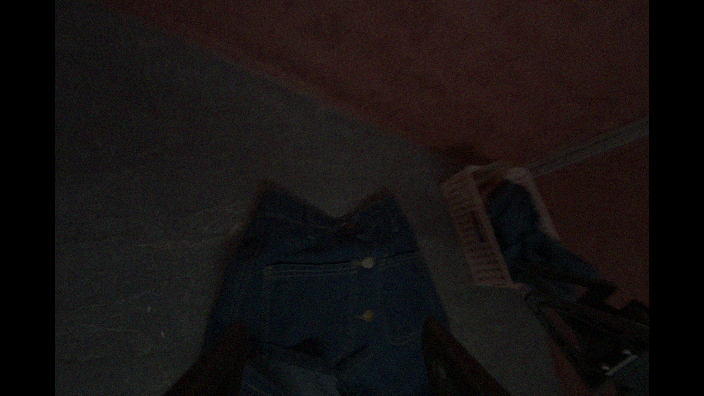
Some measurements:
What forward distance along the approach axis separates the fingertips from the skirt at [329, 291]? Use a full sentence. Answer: The axial distance from the jaws to the skirt at [329, 291] is 16.9 centimeters.
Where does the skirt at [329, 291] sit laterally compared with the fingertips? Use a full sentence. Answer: The sideways correction needed to align the end effector with the skirt at [329, 291] is 0.5 centimeters to the left.
